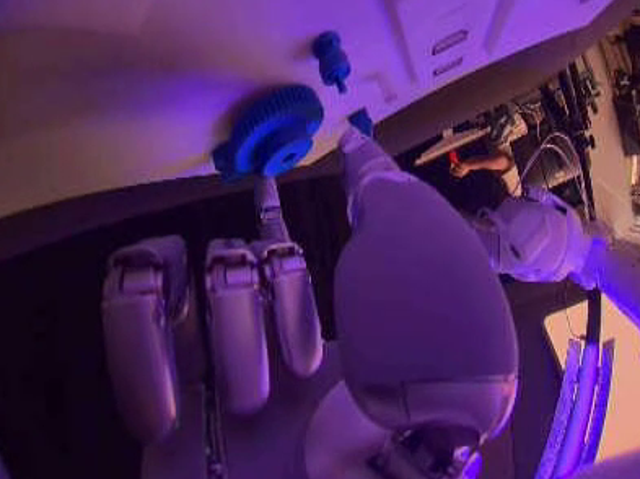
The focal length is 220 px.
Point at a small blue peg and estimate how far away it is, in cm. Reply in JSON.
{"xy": [329, 57], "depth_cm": 8.4}
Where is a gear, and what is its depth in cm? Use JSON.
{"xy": [274, 129], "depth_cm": 11.3}
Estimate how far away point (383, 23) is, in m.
0.086
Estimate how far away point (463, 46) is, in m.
0.115
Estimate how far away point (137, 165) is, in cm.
10.2
